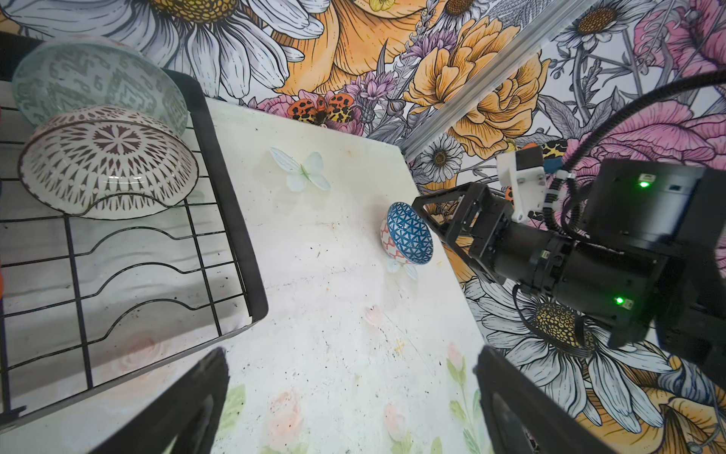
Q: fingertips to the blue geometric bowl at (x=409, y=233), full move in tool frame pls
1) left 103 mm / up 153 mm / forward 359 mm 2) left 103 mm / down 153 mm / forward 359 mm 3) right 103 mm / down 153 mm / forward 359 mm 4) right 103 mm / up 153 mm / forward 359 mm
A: 3
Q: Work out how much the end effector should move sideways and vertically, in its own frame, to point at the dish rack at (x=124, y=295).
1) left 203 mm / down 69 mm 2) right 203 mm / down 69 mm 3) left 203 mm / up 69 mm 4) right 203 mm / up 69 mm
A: 1
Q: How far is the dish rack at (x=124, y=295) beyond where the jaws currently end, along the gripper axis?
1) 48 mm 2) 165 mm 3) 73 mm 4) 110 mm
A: 4
